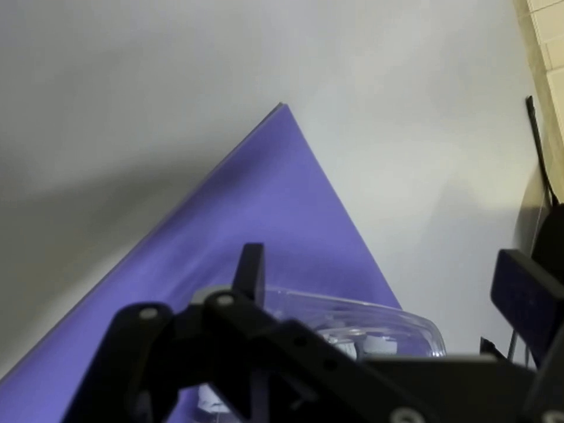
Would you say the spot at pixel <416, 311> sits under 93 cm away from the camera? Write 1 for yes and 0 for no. 1
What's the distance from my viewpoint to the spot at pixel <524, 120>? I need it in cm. 74.3
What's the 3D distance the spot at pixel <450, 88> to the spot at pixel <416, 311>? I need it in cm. 27.4
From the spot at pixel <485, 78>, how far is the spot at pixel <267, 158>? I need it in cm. 47.2
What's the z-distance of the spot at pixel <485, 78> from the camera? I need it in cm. 60.3
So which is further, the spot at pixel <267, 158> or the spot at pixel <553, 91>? spot at pixel <553, 91>
